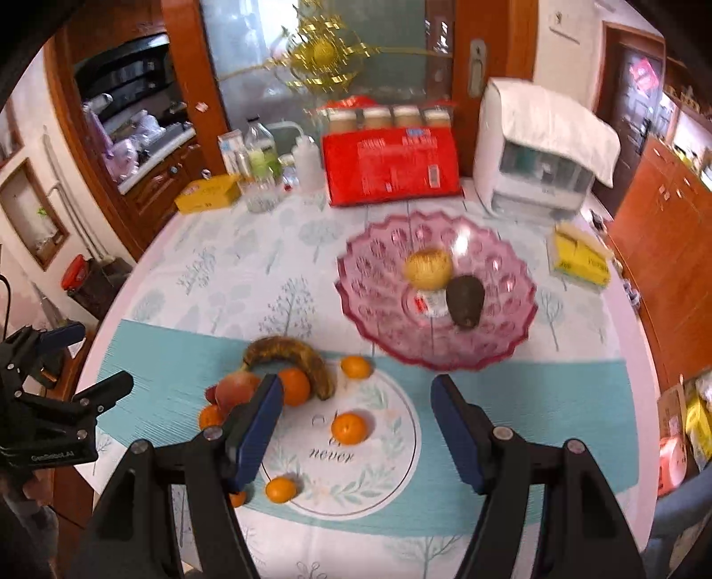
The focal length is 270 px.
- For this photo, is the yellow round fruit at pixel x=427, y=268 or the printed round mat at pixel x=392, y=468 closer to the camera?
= printed round mat
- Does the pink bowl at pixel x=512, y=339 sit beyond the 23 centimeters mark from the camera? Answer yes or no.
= Yes.
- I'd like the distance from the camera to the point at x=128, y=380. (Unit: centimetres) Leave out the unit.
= 13.7
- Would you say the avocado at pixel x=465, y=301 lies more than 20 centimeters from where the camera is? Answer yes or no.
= Yes.
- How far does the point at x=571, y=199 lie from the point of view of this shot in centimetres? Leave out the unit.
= 40.6
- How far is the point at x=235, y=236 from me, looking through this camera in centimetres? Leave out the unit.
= 52.8
